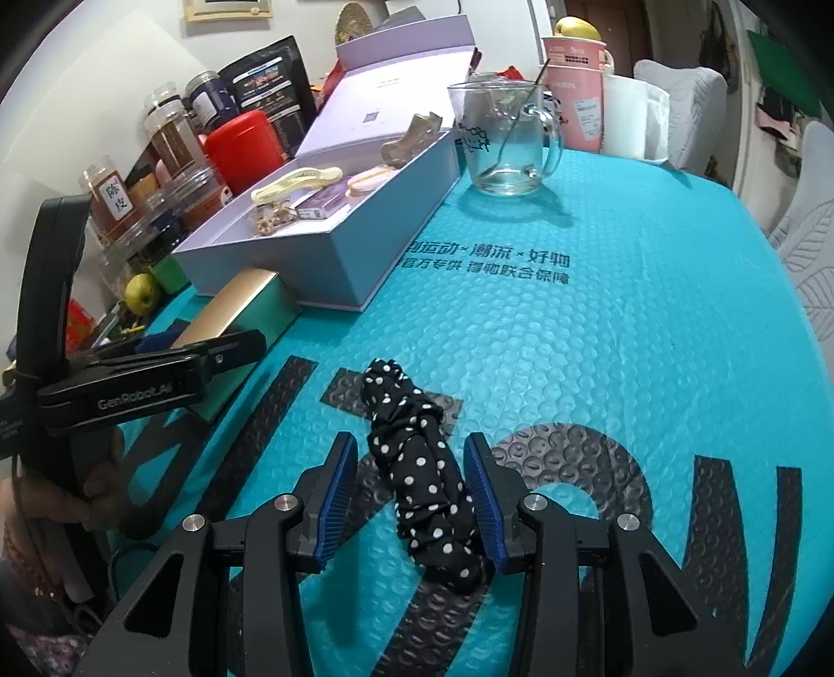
the black polka-dot scrunchie at (x=417, y=469)_width - 2.7 cm.
depth of the black polka-dot scrunchie at (x=417, y=469) - 10.9 cm.
camera range to the spoon at (x=506, y=141) - 21.7 cm.
the teal mat at (x=626, y=365) distance from viewpoint - 13.1 cm.
